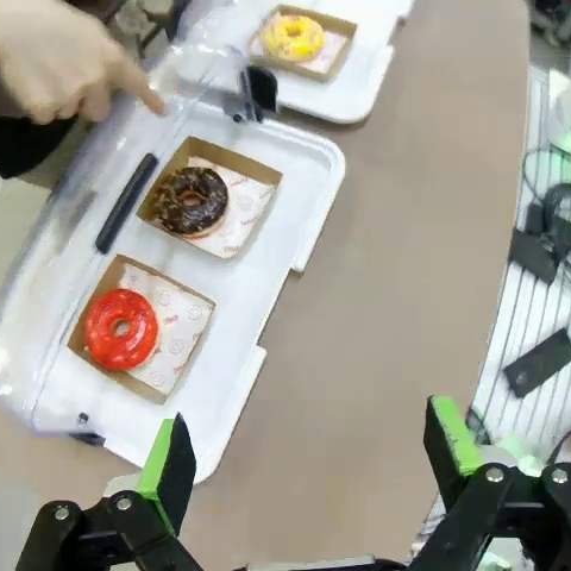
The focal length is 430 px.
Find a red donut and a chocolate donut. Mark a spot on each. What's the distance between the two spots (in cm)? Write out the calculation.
Red donut: at (121, 324), depth ≈ 48.4 cm
Chocolate donut: at (193, 196), depth ≈ 51.9 cm
Difference in the image plane ≈ 17.4 cm
Depth difference = 51.9 - 48.4 = 3.5 cm
Distance = √(difference in the image plane² + depth difference²) = √(17.4² + 3.5²) = 17.7 cm
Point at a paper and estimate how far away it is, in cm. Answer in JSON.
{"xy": [182, 314], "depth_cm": 49.9}
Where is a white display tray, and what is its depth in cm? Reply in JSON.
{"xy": [35, 374], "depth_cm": 31.4}
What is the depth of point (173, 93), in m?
0.37
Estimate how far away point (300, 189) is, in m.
0.53
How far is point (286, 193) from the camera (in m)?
0.53
